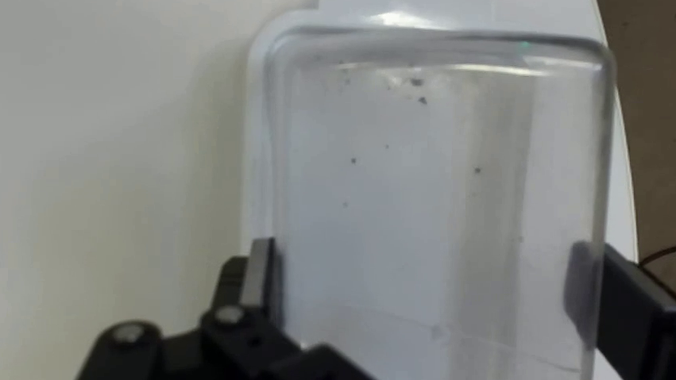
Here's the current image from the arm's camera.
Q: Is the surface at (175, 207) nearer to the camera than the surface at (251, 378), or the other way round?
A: The surface at (251, 378)
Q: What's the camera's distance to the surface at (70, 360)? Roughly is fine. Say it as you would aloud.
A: Twenty-two centimetres
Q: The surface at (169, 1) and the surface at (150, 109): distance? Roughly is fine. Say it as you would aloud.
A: Four centimetres
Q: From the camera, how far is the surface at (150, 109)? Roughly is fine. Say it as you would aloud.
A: Twenty-one centimetres
